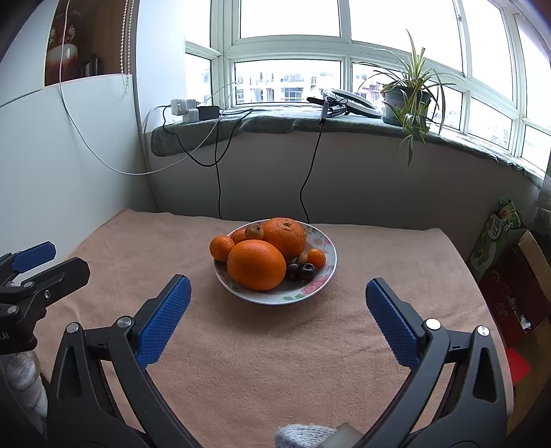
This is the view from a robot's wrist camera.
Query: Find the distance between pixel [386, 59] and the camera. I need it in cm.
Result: 83.4
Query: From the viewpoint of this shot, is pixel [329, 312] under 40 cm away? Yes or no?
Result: Yes
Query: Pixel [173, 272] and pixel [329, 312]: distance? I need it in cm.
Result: 24.9
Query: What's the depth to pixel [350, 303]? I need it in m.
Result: 0.256
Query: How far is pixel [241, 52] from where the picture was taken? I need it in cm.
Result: 93.8
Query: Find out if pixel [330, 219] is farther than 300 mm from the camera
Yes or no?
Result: Yes
